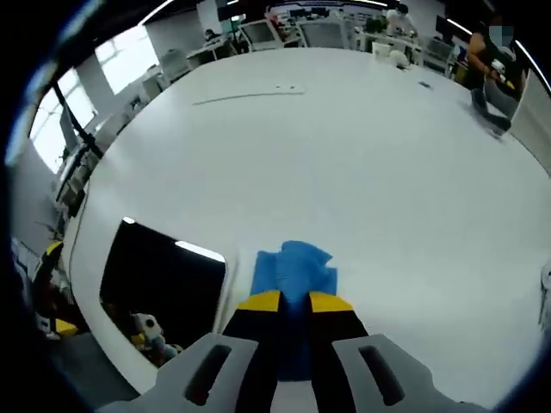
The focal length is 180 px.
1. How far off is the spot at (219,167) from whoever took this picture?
9.0 inches
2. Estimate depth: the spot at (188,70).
81.6 inches
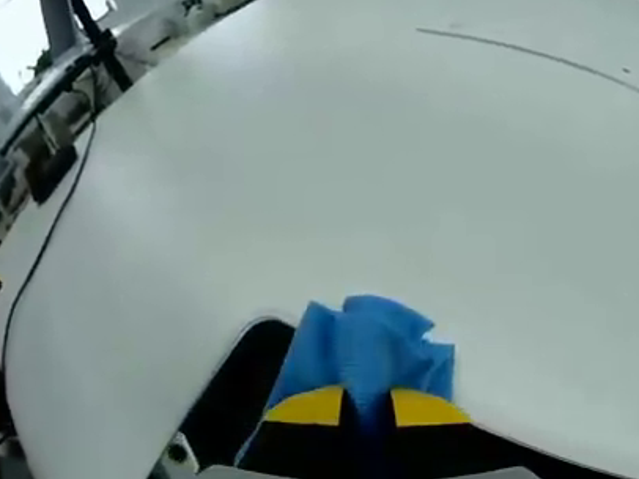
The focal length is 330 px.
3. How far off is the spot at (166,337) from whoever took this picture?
6.9 inches
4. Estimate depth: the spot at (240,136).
10.4 inches
